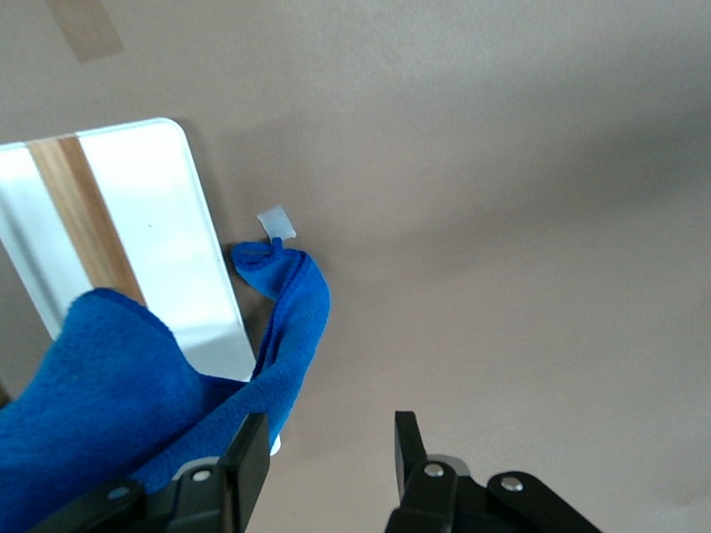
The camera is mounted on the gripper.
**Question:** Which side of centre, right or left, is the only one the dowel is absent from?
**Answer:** right

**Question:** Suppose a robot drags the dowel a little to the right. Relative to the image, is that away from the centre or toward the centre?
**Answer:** toward the centre

